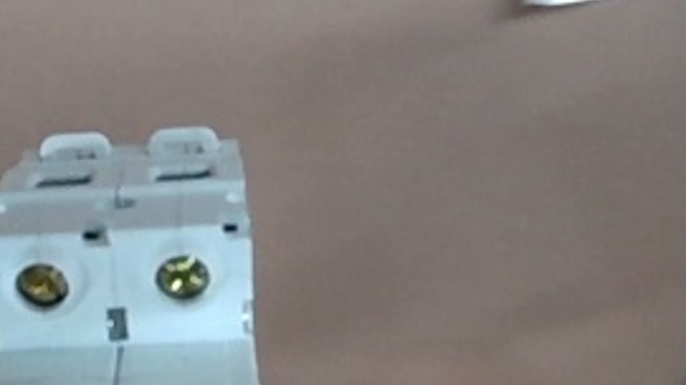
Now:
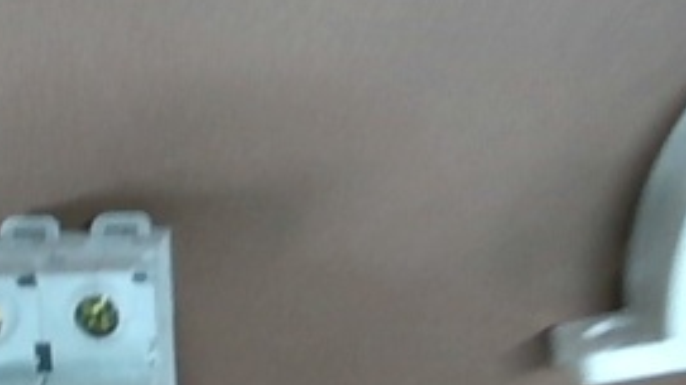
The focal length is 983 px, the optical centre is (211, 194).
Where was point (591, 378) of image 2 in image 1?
[555, 1]
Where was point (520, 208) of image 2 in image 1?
out of view
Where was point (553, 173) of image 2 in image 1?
out of view
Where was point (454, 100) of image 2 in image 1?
out of view
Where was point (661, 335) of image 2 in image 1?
out of view
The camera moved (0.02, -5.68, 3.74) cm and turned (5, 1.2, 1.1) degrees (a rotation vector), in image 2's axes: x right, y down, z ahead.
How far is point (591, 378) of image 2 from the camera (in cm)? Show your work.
Same point in image 1: (555, 1)
Lens distortion: small
Corrected for the turn = (555, 1) rotated by (-5, -1.2, -1.1) degrees = (525, 84)
Parallax in y = 84 - 378 = -294 px
Pixels from centre = 84 - 194 = -110 px
Depth = (focal length * move down - pixels from centre * move ahead) / parallax = (983 * (-5.68) - (-110) * 3.74) / (-294) = (-5583.44 - (-411.4)) / (-294) = -5172.04 / (-294) = 17.6 cm
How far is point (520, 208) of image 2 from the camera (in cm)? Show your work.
Same point in image 1: out of view, so can't triangulate
Estimated depth ~ 18.8 cm
